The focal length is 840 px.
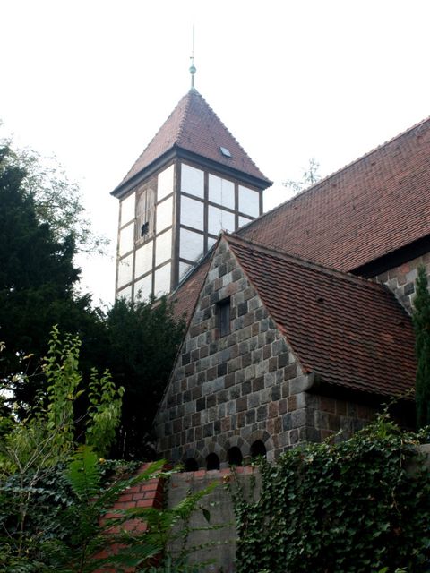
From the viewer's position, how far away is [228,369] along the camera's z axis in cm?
1232

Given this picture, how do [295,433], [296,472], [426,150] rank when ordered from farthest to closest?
[426,150] > [295,433] > [296,472]

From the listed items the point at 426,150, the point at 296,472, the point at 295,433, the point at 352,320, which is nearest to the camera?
the point at 296,472

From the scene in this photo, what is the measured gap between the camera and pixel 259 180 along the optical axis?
2897 centimetres

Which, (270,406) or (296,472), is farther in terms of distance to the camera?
(270,406)

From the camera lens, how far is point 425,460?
22.6 feet

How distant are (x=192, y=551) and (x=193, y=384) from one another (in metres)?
5.65

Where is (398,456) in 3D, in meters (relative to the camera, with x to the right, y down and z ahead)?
(1.54, 1.42, 7.05)

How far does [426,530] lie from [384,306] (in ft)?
26.1

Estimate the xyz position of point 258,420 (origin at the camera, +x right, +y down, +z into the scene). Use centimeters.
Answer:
(59, 183, 1148)

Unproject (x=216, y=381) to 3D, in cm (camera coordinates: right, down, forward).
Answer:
(2, 142, 1247)

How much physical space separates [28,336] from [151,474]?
6100 mm

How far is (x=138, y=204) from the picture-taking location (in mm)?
28547

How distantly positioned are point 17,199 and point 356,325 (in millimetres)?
8075

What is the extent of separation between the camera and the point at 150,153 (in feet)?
95.1

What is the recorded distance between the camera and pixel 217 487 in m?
8.47

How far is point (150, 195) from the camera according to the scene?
28016 millimetres

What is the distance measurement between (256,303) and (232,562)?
4.78 metres

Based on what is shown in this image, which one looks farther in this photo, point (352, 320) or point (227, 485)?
point (352, 320)

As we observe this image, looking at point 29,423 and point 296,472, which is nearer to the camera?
point 296,472

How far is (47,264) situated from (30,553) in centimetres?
929

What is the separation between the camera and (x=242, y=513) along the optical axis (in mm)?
8148

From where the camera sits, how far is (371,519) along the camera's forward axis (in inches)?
275
